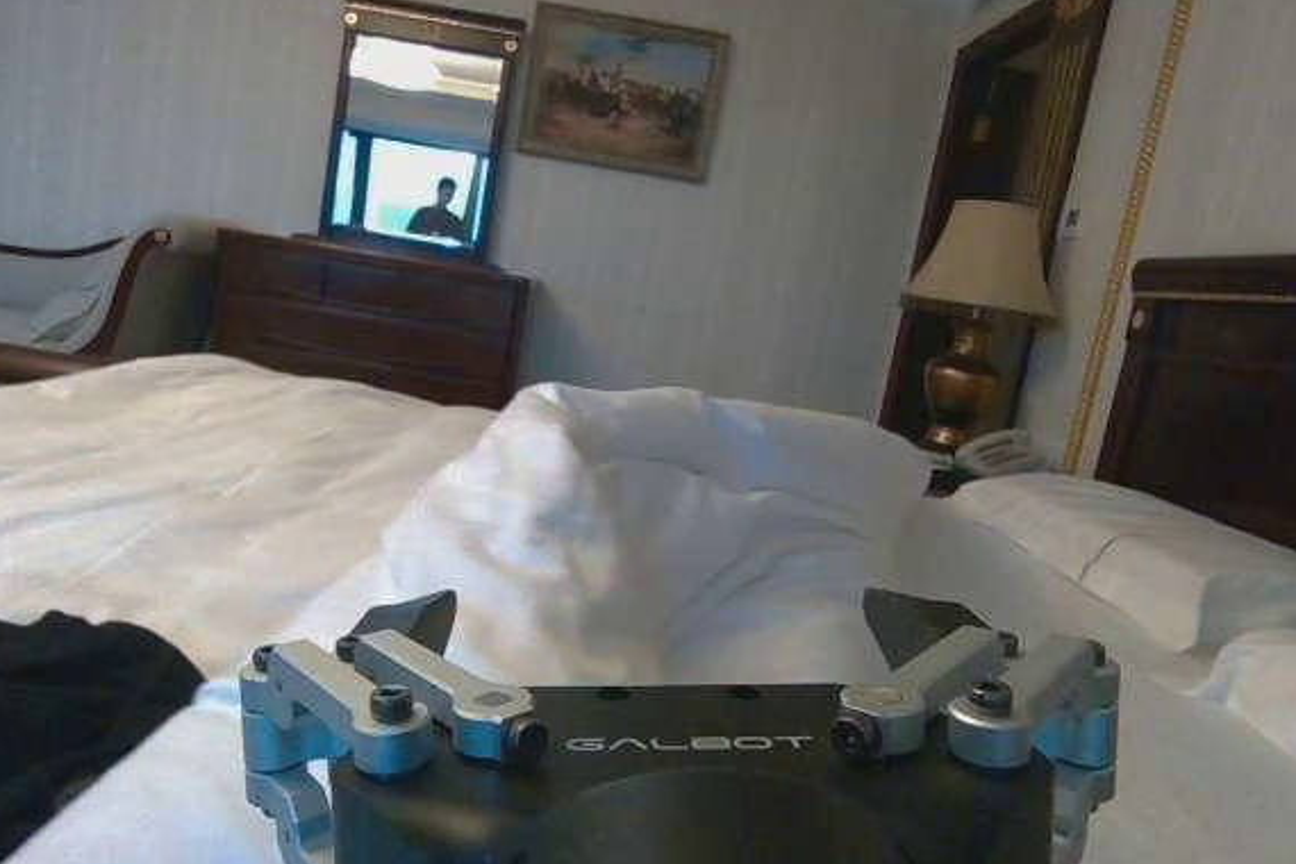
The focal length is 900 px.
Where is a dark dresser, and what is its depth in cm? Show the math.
Location: (424, 328)
Endpoints: (216, 295), (519, 343)
Size in the image = √((519 − 216)² + (343 − 295)²) = 307 px
Real size ≈ 114.0 cm
Distance from the camera = focal length × real size ÷ size in the image = 900 × 114.0 ÷ 307 = 334.2 cm
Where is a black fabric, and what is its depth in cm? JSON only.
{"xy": [5, 715], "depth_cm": 49.2}
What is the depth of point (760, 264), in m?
3.808
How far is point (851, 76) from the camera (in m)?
3.712
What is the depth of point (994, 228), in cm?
244.3
